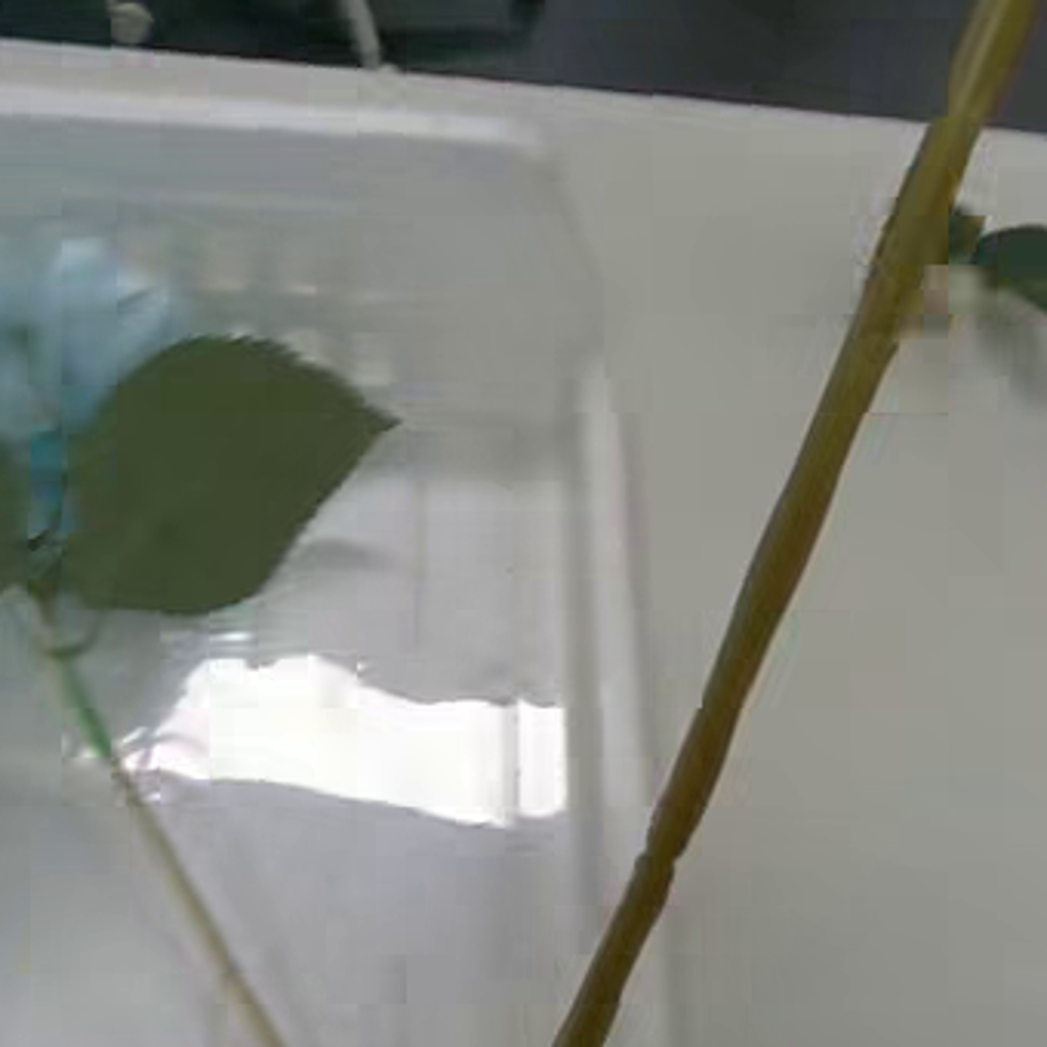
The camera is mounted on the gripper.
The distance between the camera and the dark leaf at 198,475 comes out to 0.37 meters.
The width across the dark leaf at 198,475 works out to 0.09 meters.
